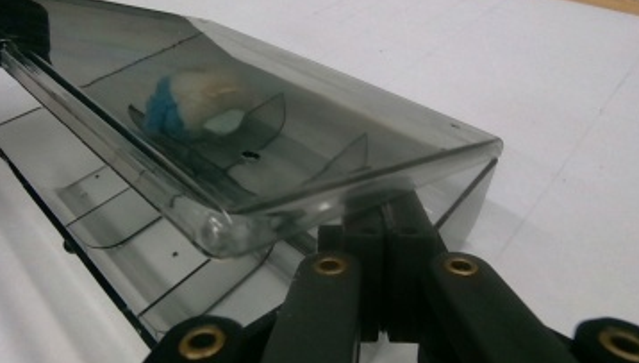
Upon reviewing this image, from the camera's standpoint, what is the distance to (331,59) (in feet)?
0.956

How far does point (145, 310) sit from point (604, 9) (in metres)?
0.403

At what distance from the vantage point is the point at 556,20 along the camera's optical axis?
1.021 ft

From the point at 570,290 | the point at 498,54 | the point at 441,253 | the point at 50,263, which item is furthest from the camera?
the point at 498,54

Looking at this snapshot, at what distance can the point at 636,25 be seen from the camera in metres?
0.294

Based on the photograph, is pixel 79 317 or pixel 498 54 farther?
pixel 498 54

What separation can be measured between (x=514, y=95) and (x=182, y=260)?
0.217 meters

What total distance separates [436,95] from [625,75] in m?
0.130

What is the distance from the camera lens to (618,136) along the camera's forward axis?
207 mm

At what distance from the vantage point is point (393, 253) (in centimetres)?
7.7

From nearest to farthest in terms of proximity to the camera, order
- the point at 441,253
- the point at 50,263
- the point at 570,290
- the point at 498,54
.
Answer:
the point at 441,253, the point at 570,290, the point at 50,263, the point at 498,54

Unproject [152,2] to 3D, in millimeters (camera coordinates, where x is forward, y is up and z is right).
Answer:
(393, 175, -163)

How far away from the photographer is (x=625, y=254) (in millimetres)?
155

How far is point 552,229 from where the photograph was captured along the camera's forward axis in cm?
16.8

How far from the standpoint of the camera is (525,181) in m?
0.190

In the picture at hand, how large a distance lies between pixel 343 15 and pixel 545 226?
25.5 cm

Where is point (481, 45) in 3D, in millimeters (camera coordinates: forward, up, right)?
(291, 103, 123)

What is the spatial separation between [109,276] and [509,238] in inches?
6.92

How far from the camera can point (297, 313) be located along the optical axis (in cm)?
6.0

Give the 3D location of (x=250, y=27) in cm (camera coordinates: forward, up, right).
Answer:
(34.0, 13.1, -5.8)

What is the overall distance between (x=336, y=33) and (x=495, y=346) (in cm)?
30.7

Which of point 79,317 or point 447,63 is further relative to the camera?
point 447,63
